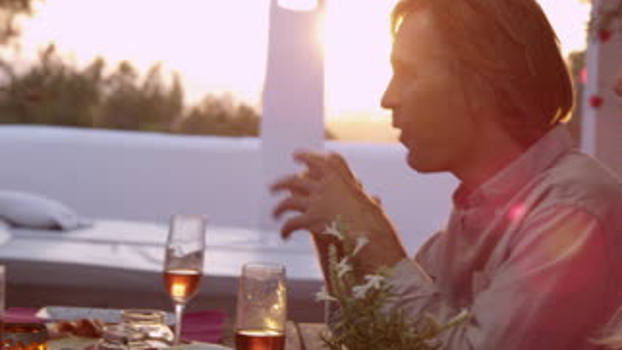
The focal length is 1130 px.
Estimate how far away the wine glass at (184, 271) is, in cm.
228.9
